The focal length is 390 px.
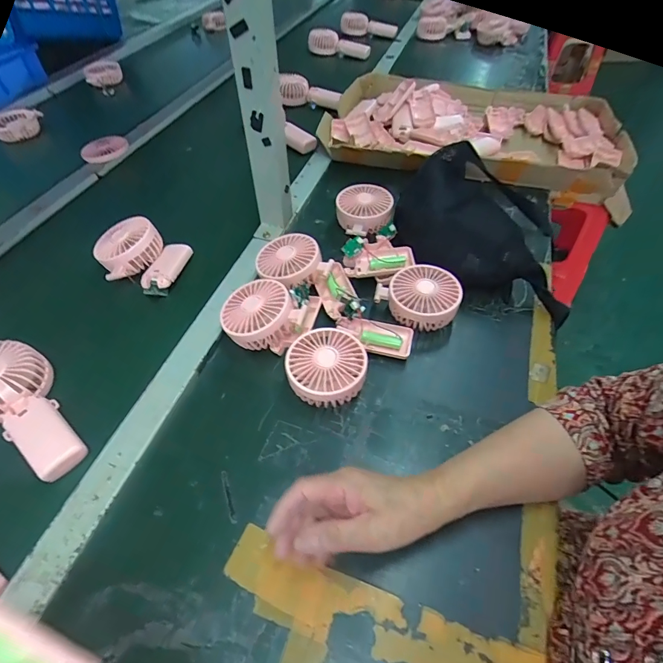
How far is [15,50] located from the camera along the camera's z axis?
3.054ft

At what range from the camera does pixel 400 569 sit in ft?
1.100

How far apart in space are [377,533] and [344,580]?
7.5cm

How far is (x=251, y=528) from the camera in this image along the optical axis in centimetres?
35.7

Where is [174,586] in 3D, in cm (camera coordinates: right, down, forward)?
(-13.3, 21.7, 33.2)

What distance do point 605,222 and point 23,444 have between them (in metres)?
1.522

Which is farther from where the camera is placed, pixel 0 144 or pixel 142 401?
pixel 0 144

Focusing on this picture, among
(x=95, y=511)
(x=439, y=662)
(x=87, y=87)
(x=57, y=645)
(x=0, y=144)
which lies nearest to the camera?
(x=57, y=645)

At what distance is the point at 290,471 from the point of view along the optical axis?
38.9 cm

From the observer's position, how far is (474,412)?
423 millimetres

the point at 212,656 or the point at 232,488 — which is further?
the point at 232,488

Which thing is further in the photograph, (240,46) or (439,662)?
(240,46)

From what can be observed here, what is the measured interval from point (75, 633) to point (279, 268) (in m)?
0.407

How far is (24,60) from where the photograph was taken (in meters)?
0.940

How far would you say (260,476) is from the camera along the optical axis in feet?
1.271

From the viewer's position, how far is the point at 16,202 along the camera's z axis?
91.7 centimetres

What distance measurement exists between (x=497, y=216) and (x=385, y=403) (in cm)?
31.1

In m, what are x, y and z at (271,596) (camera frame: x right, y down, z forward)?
(-0.050, 0.221, 0.325)

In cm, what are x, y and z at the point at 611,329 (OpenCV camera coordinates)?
(117.9, -0.9, 164.2)

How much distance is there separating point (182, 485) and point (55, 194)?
2.134ft

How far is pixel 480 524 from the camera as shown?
34.9 cm

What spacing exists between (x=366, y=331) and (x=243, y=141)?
1.026ft

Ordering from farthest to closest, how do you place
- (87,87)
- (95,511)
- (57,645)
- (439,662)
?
(87,87), (95,511), (439,662), (57,645)
